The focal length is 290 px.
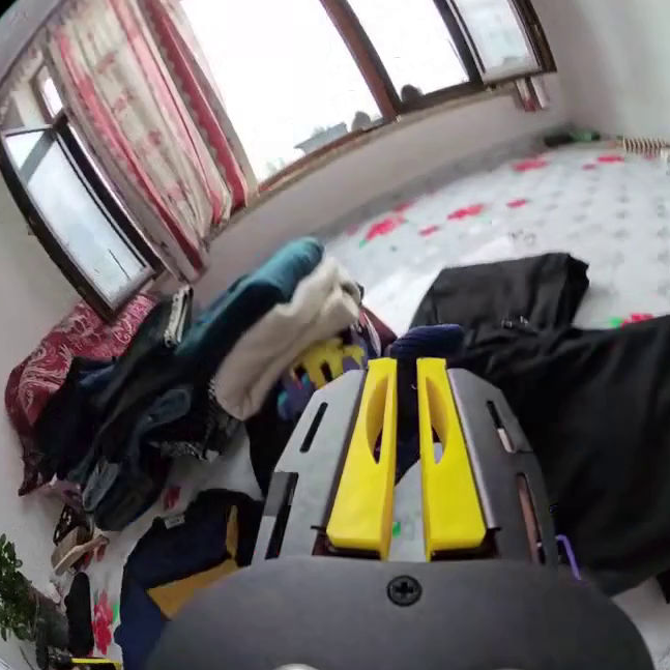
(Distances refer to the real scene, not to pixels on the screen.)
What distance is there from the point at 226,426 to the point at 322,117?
1.69 m

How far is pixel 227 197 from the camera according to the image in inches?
59.70

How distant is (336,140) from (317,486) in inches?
73.67

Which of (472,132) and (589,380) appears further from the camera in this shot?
(472,132)

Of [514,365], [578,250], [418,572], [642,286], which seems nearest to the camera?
[418,572]

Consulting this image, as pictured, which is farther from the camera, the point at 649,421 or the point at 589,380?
the point at 589,380

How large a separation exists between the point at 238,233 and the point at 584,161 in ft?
5.99

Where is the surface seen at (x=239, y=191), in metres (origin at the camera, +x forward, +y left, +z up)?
(1.510, 0.549, 0.796)

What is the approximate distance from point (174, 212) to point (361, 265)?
1.16m

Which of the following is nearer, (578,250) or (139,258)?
(578,250)

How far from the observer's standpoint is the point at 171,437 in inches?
20.78

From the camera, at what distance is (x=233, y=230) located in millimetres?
1604

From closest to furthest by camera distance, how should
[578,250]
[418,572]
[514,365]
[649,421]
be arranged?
[418,572] → [649,421] → [514,365] → [578,250]

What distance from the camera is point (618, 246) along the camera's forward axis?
18.22 inches

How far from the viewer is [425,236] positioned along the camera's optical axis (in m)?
0.96

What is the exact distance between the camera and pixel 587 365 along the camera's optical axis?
219mm

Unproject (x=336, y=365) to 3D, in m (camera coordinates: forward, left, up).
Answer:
(0.412, -0.001, -0.042)

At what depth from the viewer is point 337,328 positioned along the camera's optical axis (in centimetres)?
43.9

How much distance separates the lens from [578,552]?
6.03 inches

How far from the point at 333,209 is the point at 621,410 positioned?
1.66 metres

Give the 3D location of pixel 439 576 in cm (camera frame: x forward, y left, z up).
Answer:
(3.9, -1.7, -4.4)

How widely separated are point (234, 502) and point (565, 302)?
0.72 m

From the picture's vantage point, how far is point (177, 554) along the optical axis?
1.589 ft
